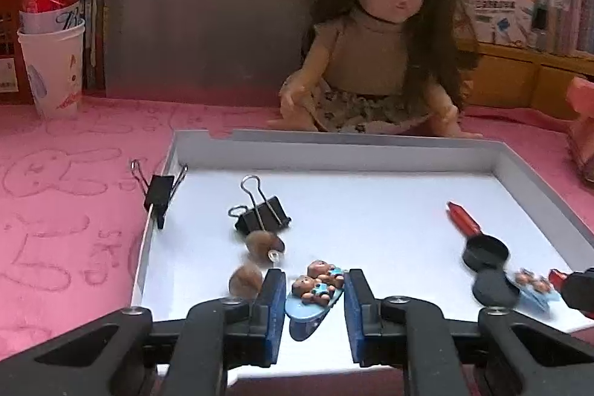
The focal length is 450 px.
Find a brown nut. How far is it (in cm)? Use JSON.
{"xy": [264, 244], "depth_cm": 27.0}
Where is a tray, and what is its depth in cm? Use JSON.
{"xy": [365, 203], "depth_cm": 34.7}
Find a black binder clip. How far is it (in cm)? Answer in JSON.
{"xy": [267, 214], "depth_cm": 30.0}
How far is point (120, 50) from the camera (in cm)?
45.8
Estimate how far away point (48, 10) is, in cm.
35.6
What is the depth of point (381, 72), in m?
0.45
